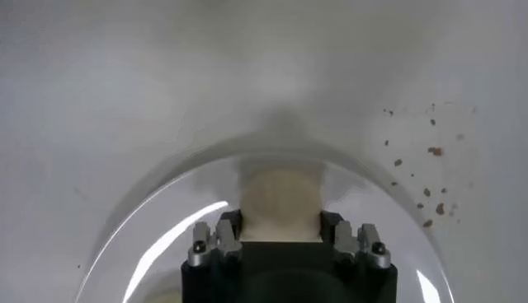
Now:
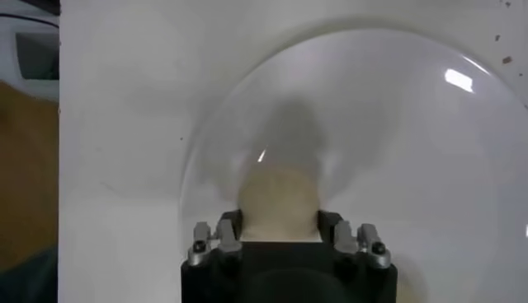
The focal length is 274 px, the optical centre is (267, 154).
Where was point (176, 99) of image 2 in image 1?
[74, 224]
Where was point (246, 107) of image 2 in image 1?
[140, 234]
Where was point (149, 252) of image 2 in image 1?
out of view
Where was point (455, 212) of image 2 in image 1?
out of view
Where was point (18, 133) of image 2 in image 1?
out of view
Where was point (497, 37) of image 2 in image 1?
[387, 142]
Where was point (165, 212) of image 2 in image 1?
out of view
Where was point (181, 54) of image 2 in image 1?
[79, 178]
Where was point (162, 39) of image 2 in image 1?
[60, 164]
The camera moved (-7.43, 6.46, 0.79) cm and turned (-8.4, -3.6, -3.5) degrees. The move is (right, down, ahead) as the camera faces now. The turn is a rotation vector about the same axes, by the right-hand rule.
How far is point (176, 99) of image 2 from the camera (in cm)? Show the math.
Same point in image 1: (74, 224)
Lens distortion: small
Without the rotation = (74, 224) rotated by (8.4, 3.6, 3.5) degrees = (100, 170)
Disparity in x = 100 − 176 = -76 px
Pixels from centre = 100 − 267 = -167 px
Depth = (focal length × move right − pixels from centre × move ahead) ÷ disparity = (274 × (-7.43) − (-167) × 0.79) ÷ (-76) = (-2035.82 − (-131.93)) ÷ (-76) = -1903.89 ÷ (-76) = 25.1 cm
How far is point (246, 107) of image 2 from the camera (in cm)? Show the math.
Same point in image 1: (140, 234)
Lens distortion: small
Without the rotation = (140, 234) rotated by (8.4, 3.6, 3.5) degrees = (160, 184)
Disparity in x = 160 − 246 = -86 px
Pixels from centre = 160 − 267 = -107 px
Depth = (focal length × move right − pixels from centre × move ahead) ÷ disparity = (274 × (-7.43) − (-107) × 0.79) ÷ (-86) = (-2035.82 − (-84.53)) ÷ (-86) = -1951.29 ÷ (-86) = 22.7 cm
